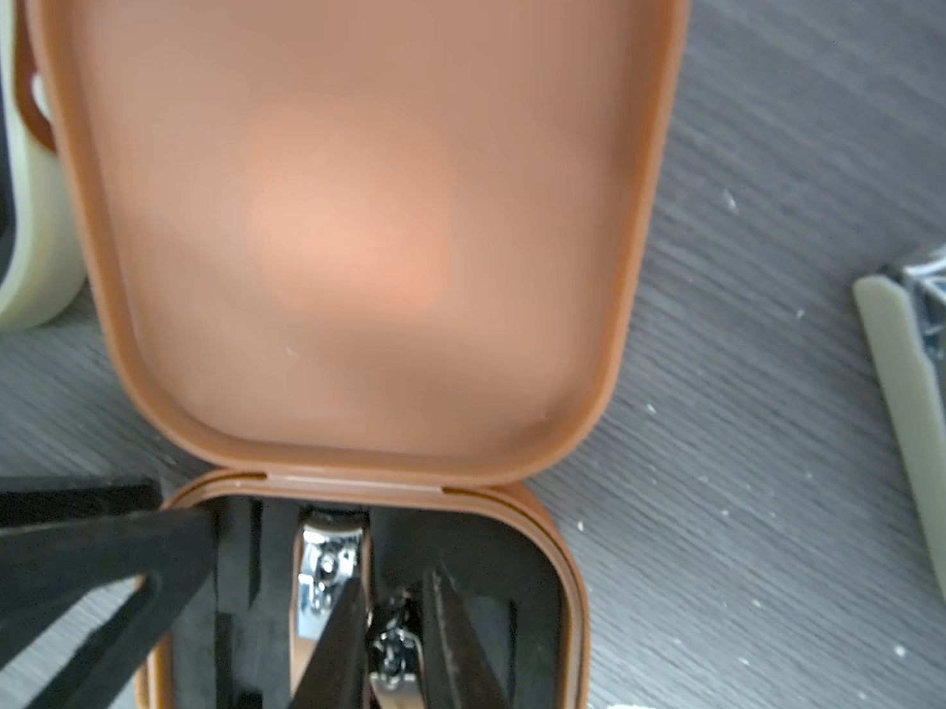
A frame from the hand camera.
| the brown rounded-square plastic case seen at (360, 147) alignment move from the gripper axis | left: 10 millimeters, up: 83 millimeters |
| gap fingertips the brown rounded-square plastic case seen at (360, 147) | 86 millimeters |
